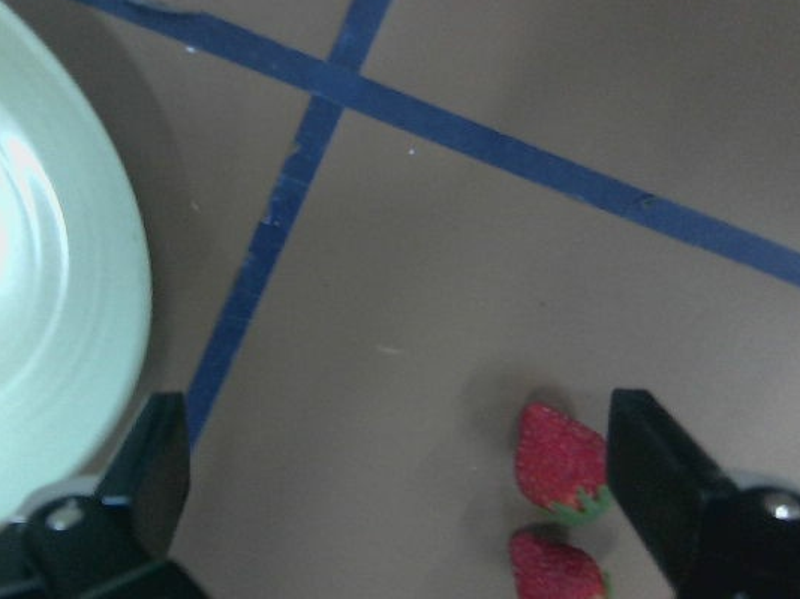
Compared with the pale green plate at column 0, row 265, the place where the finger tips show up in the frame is lower.
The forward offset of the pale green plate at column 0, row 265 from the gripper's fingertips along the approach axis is 4.6 cm.
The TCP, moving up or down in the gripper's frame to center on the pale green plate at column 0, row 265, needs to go 2.1 cm up.
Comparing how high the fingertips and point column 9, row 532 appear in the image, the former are higher.
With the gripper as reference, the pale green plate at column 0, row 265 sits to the left.
